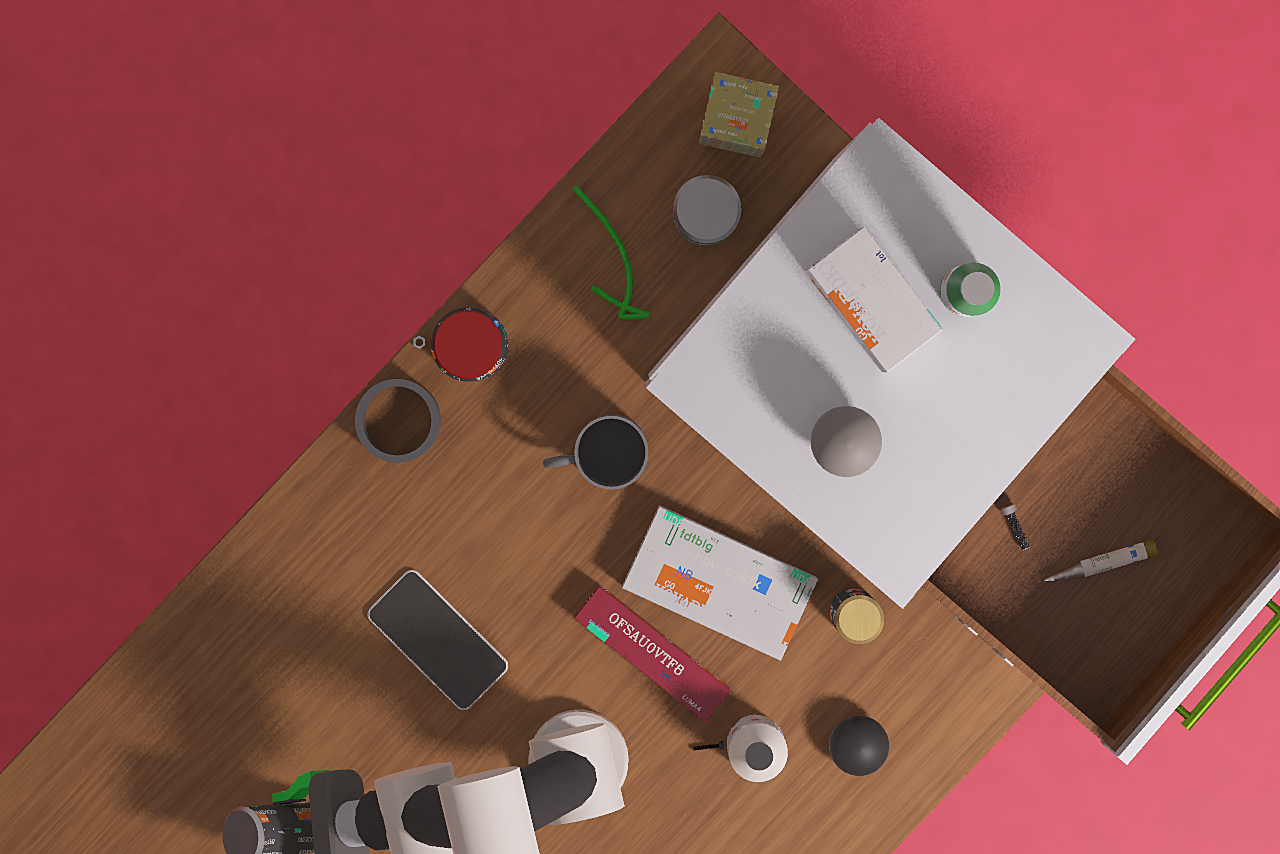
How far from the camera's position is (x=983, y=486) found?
12.356 feet

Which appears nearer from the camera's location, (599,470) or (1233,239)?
(599,470)

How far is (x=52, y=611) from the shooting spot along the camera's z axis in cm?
507.5

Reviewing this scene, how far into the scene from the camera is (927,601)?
4.452 meters

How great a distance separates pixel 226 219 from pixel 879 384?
151.7 cm

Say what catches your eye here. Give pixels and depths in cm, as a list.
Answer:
- ball (859, 745): 438.8 cm

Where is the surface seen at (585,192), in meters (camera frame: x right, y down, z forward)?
(-0.060, -0.260, 4.443)

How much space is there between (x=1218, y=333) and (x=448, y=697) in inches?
47.47

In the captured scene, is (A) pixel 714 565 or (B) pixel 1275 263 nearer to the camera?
(A) pixel 714 565

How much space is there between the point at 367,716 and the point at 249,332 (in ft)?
2.558

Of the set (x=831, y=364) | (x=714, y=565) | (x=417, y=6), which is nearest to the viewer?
(x=831, y=364)

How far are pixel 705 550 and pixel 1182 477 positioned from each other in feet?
2.192

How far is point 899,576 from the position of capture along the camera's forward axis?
3768 mm

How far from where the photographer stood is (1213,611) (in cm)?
387.5

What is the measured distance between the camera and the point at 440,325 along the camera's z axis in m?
4.309

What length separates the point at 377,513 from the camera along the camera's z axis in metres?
4.450

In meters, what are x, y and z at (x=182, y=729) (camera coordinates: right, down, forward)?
(-0.509, 0.337, 4.455)

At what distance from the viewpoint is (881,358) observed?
367.7 cm
